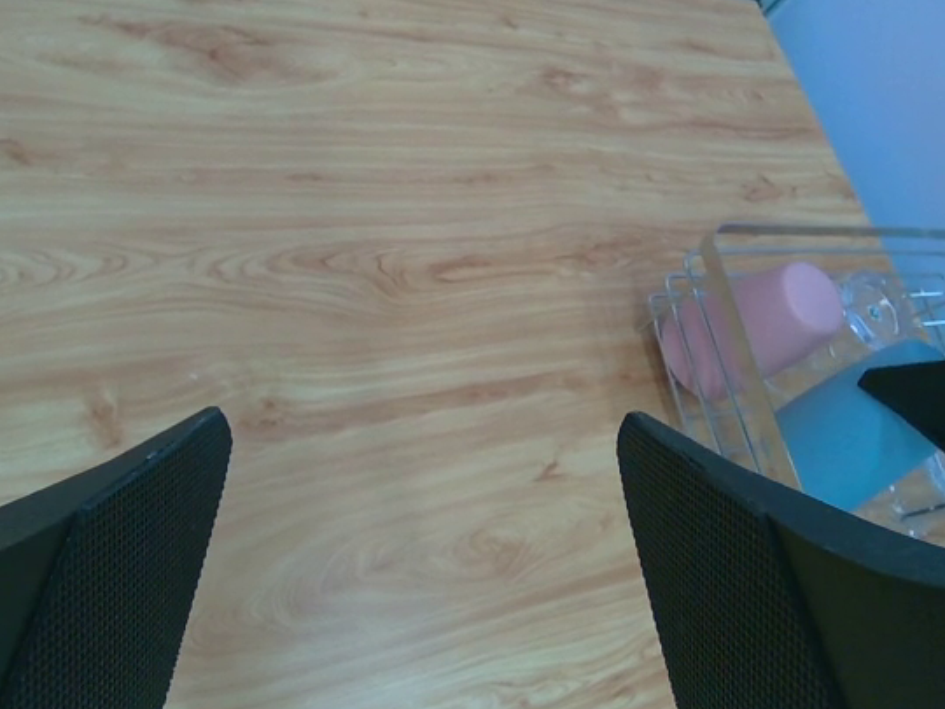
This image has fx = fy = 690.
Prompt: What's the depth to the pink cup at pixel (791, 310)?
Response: About 43.1 cm.

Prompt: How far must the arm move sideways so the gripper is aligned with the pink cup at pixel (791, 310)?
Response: Right by 23.1 cm.

